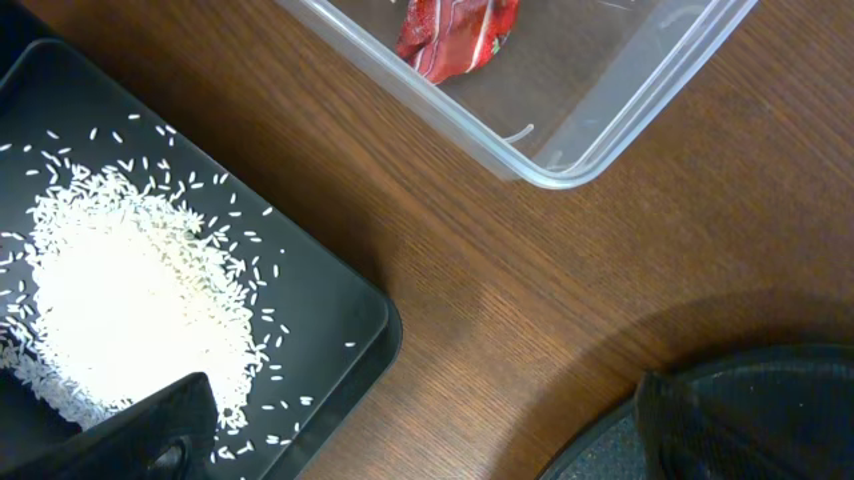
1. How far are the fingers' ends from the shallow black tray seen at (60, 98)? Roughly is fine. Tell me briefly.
approx 27cm
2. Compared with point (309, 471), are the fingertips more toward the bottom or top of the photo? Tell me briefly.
The fingertips are nearer the top of the photo than point (309, 471).
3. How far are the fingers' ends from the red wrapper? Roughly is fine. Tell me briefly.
approx 18cm
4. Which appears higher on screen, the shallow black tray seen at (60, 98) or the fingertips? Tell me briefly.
In the photo, the shallow black tray seen at (60, 98) appears higher than the fingertips.
